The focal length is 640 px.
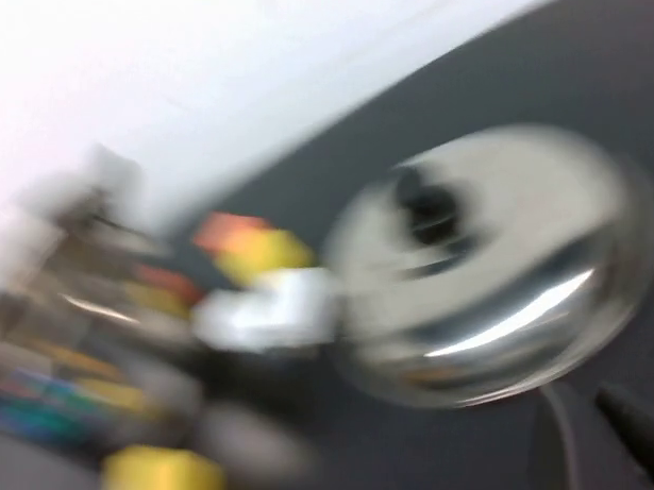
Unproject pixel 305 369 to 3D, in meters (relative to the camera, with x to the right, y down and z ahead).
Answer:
(-0.014, 0.084, 0.435)

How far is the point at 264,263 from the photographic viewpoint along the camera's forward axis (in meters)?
0.537

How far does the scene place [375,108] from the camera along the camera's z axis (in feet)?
2.037

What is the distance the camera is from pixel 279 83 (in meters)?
0.678

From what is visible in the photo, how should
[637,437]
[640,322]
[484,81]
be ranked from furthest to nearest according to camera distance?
1. [484,81]
2. [640,322]
3. [637,437]

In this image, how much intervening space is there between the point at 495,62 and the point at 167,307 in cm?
35.3

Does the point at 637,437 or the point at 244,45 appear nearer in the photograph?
the point at 637,437

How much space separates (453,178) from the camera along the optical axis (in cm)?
44.7

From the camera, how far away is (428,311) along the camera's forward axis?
379 mm

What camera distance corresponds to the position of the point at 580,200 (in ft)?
1.242

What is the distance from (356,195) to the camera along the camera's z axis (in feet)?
1.763

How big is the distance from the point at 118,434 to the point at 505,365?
326mm

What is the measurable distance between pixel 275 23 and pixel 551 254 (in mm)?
391

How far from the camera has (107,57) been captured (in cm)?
66.1

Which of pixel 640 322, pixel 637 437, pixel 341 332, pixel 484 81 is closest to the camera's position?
pixel 637 437

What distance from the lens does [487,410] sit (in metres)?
0.333

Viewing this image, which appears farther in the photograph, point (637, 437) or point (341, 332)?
point (341, 332)

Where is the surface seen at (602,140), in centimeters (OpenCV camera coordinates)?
(17.8, -6.7, 42.1)

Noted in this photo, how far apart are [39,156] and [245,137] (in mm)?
235

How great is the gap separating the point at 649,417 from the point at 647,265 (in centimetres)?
26.5

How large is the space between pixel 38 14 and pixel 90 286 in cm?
28.8

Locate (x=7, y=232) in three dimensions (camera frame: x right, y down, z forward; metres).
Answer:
(-0.396, -0.016, 0.809)

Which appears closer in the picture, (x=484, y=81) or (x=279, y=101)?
(x=484, y=81)
